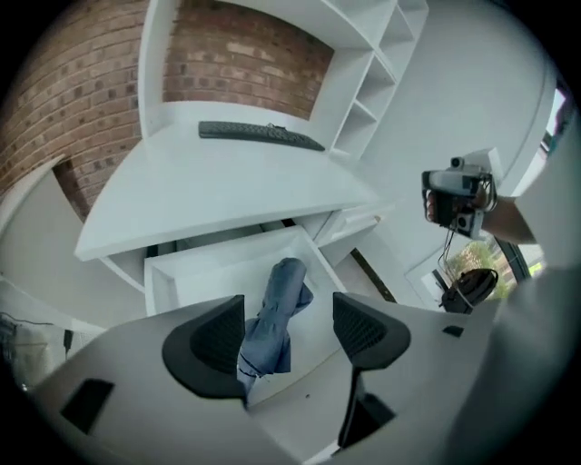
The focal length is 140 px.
What depth does the camera see the spot at pixel 382,293 at? 1031 millimeters
farther from camera: the spot at pixel 317,292 or the spot at pixel 181,195? The spot at pixel 317,292
Find any drawer. Give the pixel, then the depth in mm. 210,267, 264 millimeters
